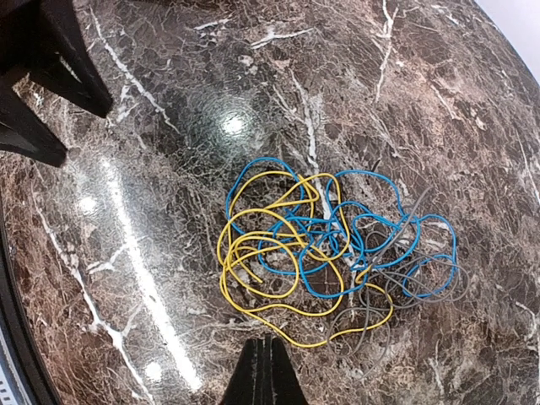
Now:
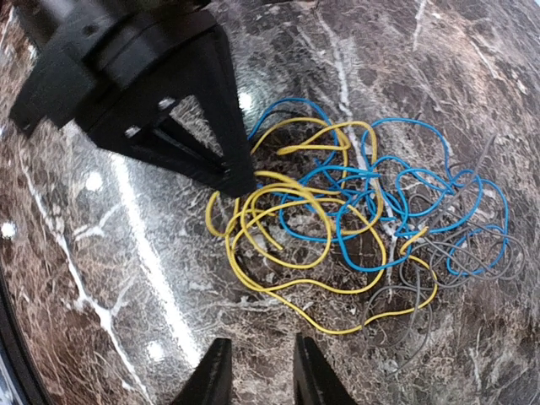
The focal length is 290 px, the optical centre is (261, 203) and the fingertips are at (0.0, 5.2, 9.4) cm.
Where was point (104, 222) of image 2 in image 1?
[114, 259]
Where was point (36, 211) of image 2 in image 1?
[52, 247]
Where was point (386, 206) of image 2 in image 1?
[348, 242]
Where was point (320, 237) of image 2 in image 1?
[291, 270]
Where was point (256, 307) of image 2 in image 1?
[242, 327]
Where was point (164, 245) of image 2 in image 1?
[165, 278]
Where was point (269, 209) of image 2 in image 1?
[250, 249]
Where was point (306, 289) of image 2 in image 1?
[282, 312]
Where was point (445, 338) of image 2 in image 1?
[405, 350]
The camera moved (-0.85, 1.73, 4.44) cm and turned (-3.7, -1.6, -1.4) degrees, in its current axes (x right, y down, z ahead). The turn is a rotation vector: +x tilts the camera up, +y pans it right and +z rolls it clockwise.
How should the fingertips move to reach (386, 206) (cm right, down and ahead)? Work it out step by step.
In image 1: (348, 242)
Lens distortion: too large to triangulate
Estimated depth ≈ 18.2 cm
Right of the camera ≈ 8.4 cm
Down from the camera ≈ 0.2 cm
From the fingertips = (right, down, depth) - fingertips = (8.4, 0.2, 18.2) - (0.0, 5.2, 9.4) = (8.4, -5.0, 8.8) cm
Between the fingers? no
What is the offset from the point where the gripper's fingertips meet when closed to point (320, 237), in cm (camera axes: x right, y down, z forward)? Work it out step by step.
In image 1: (291, 270)
Lens distortion: small
Without the rotation = (291, 270) rotated by (3.7, 1.6, 1.4) degrees = (297, 252)
Disparity in x = 297 - 320 = -23 px
Pixels from centre = 297 - 261 = 36 px
Depth = (focal length * move right - pixels from centre * move ahead) / disparity = (290 * (-0.85) - 36 * 4.44) / (-23) = (-246.5 - 159.84) / (-23) = -406.34 / (-23) = 17.7 cm
Right of the camera = (x - centre x) * depth / focal length = (320 - 261) * 17.7 / 290 = 3.6 cm
Down from the camera = (y - centre y) * depth / focal length = (237 - 203) * 17.7 / 290 = 2.1 cm
From the fingertips = (right, down, depth) - fingertips = (3.6, 2.1, 17.7) - (0.0, 5.2, 9.4) = (3.6, -3.1, 8.3) cm
Between the fingers? no
